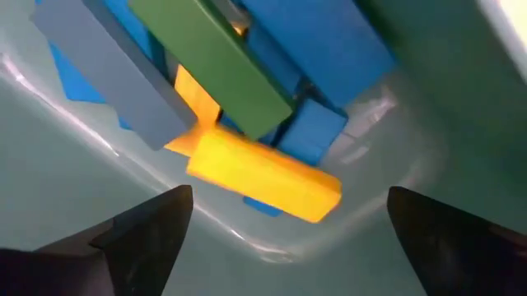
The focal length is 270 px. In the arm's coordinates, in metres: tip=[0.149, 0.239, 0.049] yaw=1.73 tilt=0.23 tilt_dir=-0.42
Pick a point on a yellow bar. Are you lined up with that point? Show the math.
Yellow bar: at (263, 173)
Where the gripper would land: (293, 164)
Offset right in the picture ≈ -0.014 m
Offset up in the picture ≈ -0.004 m
Picture right, in the arm's axes = (cos(yaw), sin(yaw)) = (cos(1.73), sin(1.73)) = (-0.159, 0.987)
Picture up, in the arm's axes = (-sin(yaw), cos(yaw)) = (-0.987, -0.159)
Move = offset right * picture right + offset up * picture up = -0.014 * (-0.159, 0.987) + (-0.004) * (-0.987, -0.159) = (0.006, -0.013) m
Target = tip + move = (0.149, 0.239) + (0.006, -0.013) = (0.155, 0.226) m
Length of the move = sqrt(0.006^2 + (-0.013)^2) = 0.014 m
Lined up (within 0.02 m)? 0.014 < 0.02, so yes
